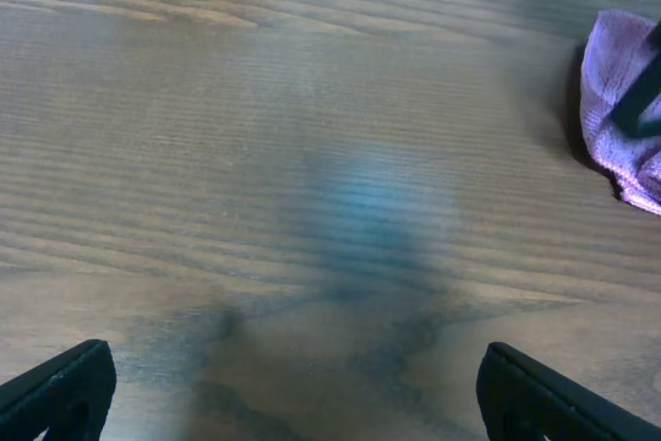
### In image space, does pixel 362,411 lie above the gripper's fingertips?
No.

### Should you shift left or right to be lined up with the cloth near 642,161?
That's right.

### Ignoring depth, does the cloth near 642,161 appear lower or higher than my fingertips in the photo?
The cloth near 642,161 is higher in the photo.

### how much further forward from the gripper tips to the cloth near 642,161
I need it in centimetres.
Approximately 14.1 centimetres.

